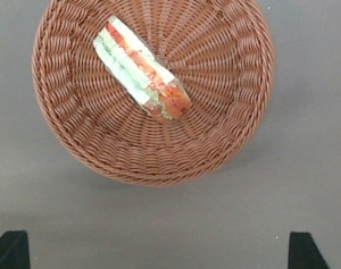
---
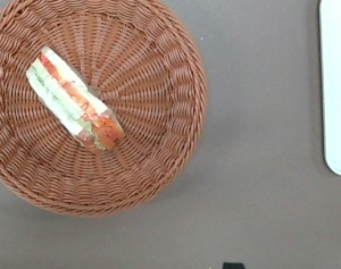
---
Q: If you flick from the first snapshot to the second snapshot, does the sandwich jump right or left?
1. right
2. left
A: 2
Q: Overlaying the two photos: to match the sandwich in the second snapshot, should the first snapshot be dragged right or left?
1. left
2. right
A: 1
